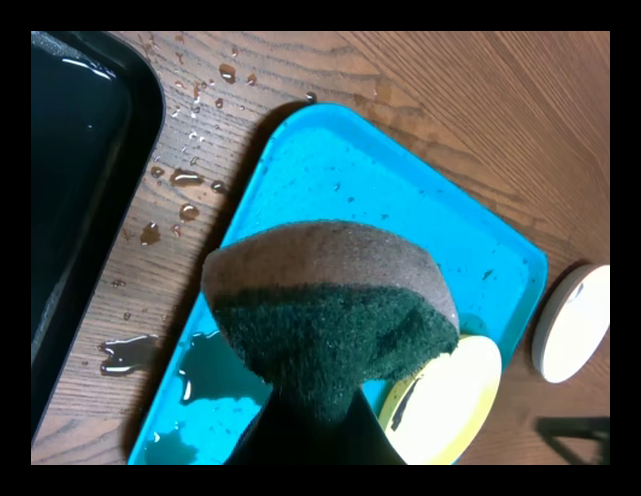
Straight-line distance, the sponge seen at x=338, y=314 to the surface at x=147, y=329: 8.0 inches.
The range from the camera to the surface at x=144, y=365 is 9.5 inches.
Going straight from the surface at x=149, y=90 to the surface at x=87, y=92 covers 1.3 inches.
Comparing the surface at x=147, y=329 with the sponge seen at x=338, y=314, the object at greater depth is the surface at x=147, y=329.
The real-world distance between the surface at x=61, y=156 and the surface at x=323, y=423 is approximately 7.2 inches.
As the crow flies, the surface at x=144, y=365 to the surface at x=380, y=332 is 8.4 inches.
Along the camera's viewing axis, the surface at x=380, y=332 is 3.0 inches out.
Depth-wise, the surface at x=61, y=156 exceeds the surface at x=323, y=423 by 4.5 inches.
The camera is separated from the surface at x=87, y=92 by 7.1 inches.
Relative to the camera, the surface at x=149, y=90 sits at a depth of 6.8 inches.
